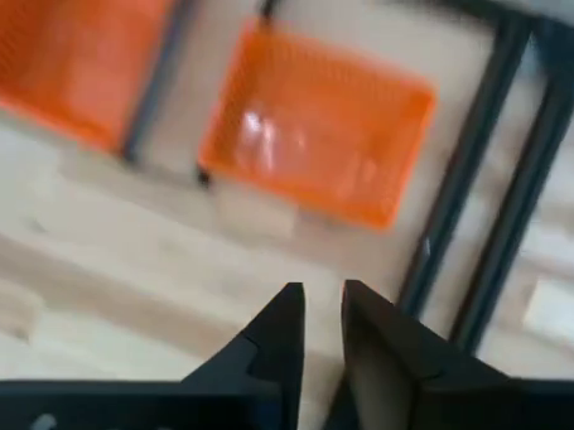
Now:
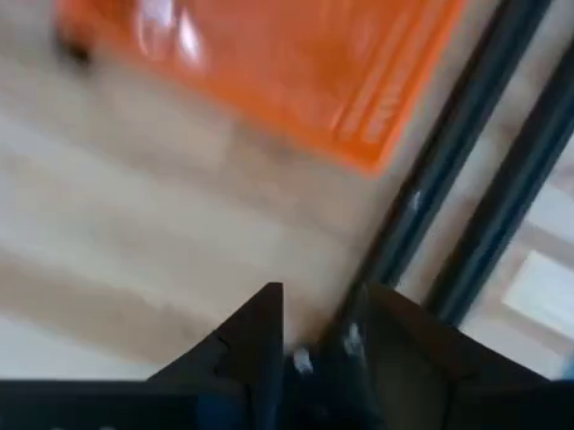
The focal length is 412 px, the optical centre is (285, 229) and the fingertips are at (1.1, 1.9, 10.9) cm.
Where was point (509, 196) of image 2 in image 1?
[502, 235]
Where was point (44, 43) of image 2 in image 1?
[189, 177]
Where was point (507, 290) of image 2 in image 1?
[525, 313]
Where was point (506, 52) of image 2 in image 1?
[479, 136]
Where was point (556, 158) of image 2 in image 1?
[537, 203]
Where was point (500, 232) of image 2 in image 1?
[500, 264]
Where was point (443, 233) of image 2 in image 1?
[457, 269]
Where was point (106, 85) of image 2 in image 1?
[222, 196]
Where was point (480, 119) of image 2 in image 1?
[467, 183]
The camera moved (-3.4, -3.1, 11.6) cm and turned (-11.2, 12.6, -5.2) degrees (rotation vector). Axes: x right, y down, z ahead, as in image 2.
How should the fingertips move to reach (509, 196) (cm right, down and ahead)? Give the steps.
Same point in image 1: (502, 235)
Lens distortion: small
Without the rotation = (502, 235) rotated by (11.2, -12.6, 5.2) degrees = (401, 171)
Parallax in x = 401 - 509 = -108 px
Pixels from centre = 401 - 285 = 116 px
Depth = (focal length · move right - pixels from centre · move ahead) / parallax = (412 · (-3.4) - 116 · 11.6) / (-108) = (-1400.8 - 1345.6) / (-108) = -2746.4 / (-108) = 25.4 cm
Right of the camera = (x - centre x) · depth / focal length = (509 - 285) · 25.4 / 412 = 13.8 cm
Down from the camera = (y - centre y) · depth / focal length = (196 - 229) · 25.4 / 412 = -2.0 cm
From the fingertips = (right, down, depth) - fingertips = (13.8, -2.0, 25.4) - (1.1, 1.9, 10.9) = (12.7, -3.9, 14.5) cm
Between the fingers? no
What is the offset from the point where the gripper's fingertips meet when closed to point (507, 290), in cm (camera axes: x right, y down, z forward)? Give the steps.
Same point in image 1: (525, 313)
Lens distortion: small
Without the rotation = (525, 313) rotated by (11.2, -12.6, 5.2) degrees = (408, 242)
Parallax in x = 408 - 507 = -99 px
Pixels from centre = 408 - 285 = 123 px
Depth = (focal length · move right - pixels from centre · move ahead) / parallax = (412 · (-3.4) - 123 · 11.6) / (-99) = (-1400.8 - 1426.8) / (-99) = -2827.6 / (-99) = 28.6 cm
Right of the camera = (x - centre x) · depth / focal length = (507 - 285) · 28.6 / 412 = 15.4 cm
Down from the camera = (y - centre y) · depth / focal length = (290 - 229) · 28.6 / 412 = 4.2 cm
From the fingertips = (right, down, depth) - fingertips = (15.4, 4.2, 28.6) - (1.1, 1.9, 10.9) = (14.3, 2.3, 17.7) cm
Between the fingers? no
